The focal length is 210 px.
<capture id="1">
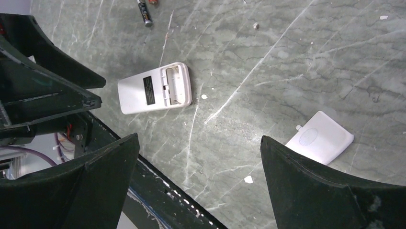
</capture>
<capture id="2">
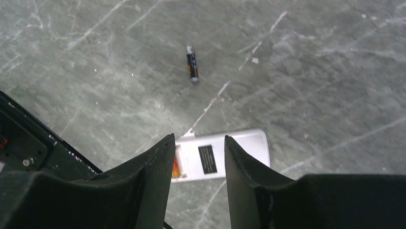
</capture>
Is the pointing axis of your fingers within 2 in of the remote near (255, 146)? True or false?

false

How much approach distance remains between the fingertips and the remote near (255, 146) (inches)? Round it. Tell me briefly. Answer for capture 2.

Approximately 2 in.

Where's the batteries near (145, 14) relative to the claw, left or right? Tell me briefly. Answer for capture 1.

Hmm, left.

